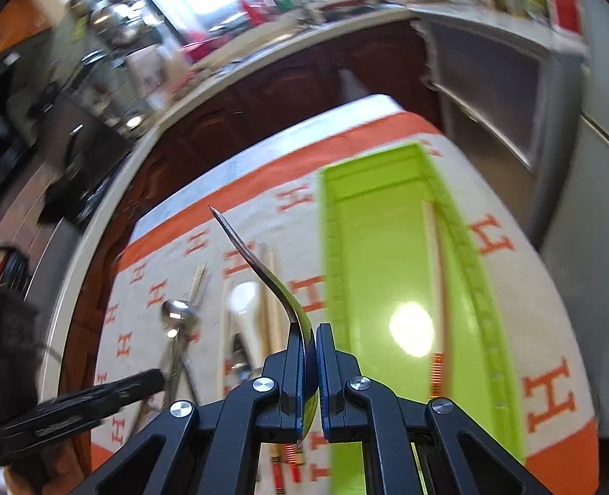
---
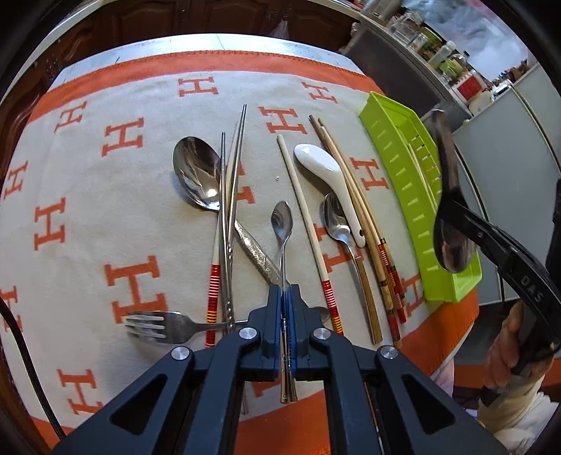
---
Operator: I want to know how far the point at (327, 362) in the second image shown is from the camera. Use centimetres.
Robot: 6.9
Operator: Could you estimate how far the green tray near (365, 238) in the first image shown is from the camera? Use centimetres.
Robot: 26.7
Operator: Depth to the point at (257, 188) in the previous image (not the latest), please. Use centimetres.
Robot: 41.3
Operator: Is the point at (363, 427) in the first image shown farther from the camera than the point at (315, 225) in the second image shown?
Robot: No.
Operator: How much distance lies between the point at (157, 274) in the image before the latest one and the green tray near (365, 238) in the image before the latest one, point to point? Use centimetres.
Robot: 36.0
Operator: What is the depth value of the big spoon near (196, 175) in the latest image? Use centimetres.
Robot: 15.4
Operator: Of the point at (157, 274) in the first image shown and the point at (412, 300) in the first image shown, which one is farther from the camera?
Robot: point at (157, 274) in the first image shown
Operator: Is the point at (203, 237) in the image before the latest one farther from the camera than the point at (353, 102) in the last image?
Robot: Yes.
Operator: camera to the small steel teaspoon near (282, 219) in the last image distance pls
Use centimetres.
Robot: 16.8
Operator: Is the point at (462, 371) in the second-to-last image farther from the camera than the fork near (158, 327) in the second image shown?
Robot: Yes.
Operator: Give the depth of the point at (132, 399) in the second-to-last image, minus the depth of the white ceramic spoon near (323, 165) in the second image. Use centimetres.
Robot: -6.4
